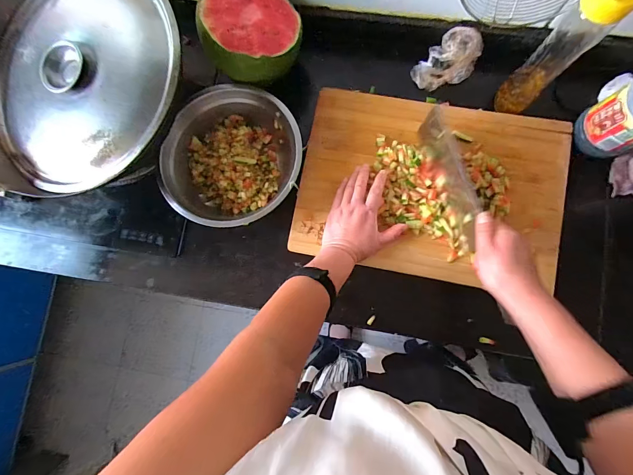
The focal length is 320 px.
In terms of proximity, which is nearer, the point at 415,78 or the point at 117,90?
the point at 117,90

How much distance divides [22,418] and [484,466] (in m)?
1.468

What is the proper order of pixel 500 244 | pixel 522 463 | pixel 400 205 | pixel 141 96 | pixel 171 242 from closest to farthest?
pixel 522 463, pixel 500 244, pixel 141 96, pixel 400 205, pixel 171 242

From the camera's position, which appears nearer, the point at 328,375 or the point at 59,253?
the point at 328,375

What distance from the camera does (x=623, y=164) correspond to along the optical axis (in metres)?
0.523

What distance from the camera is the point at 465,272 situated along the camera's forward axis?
1.646ft

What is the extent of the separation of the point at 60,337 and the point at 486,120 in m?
1.464

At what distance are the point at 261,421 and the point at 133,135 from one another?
1.290ft

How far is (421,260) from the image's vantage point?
52.7 centimetres

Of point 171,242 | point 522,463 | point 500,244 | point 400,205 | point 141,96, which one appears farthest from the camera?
point 171,242

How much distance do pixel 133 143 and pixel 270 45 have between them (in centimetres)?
24.6

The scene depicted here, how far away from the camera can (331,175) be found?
0.555 meters

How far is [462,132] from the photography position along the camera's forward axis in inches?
21.45

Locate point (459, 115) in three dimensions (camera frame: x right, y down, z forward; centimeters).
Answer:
(24.9, -21.3, 55.8)

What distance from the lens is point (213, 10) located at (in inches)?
18.39

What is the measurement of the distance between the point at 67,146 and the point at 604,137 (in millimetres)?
794

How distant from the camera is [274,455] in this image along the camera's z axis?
0.186m

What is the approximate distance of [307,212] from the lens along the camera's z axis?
54.2 centimetres

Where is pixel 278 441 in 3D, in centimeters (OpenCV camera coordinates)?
(-2.3, 12.5, 19.7)

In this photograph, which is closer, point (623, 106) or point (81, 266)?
point (623, 106)

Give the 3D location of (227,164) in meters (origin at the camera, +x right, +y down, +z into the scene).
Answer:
(-0.144, -0.118, 0.521)

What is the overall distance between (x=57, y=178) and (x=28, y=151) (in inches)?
1.95

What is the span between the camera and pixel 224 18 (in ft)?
1.530
